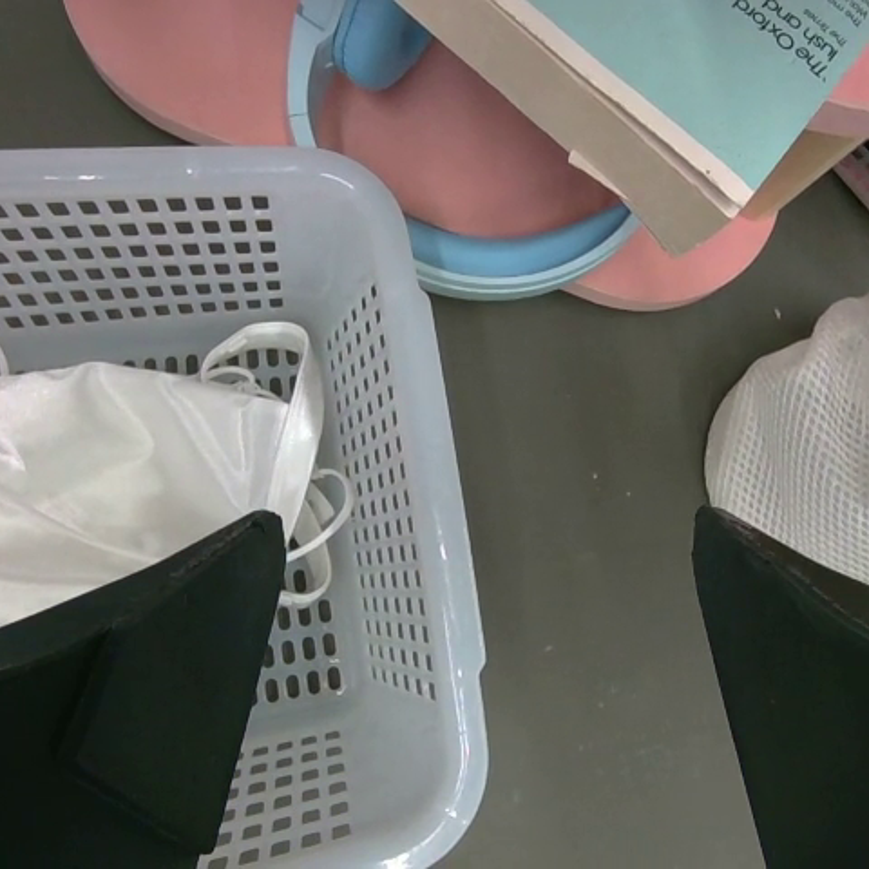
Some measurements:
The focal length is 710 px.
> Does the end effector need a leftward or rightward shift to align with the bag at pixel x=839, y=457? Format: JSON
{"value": "right"}
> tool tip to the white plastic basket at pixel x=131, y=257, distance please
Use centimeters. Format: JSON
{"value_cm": 22.4}
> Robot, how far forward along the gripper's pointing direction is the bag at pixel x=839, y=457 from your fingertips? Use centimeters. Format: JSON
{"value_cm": 12.5}
